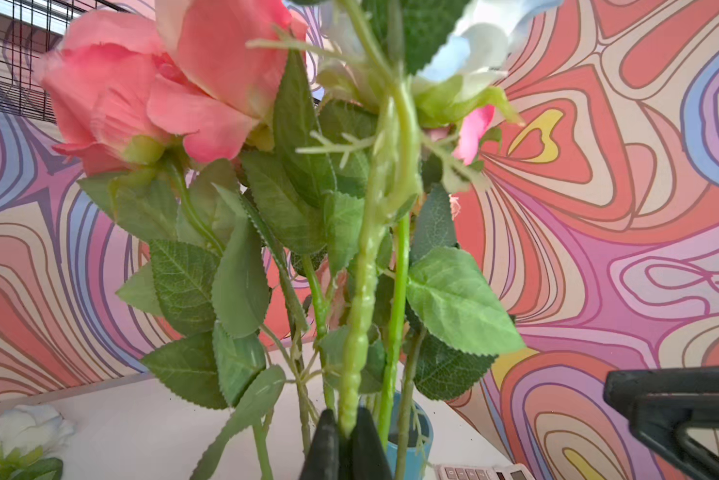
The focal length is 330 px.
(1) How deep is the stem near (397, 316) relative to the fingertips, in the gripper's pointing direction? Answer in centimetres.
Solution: 3.3
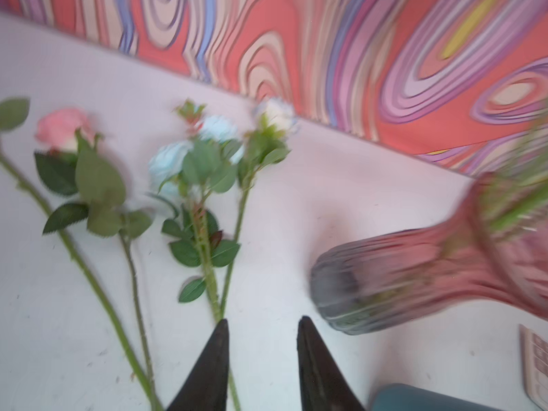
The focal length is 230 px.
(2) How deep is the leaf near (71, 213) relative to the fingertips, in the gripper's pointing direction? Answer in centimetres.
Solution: 14.3
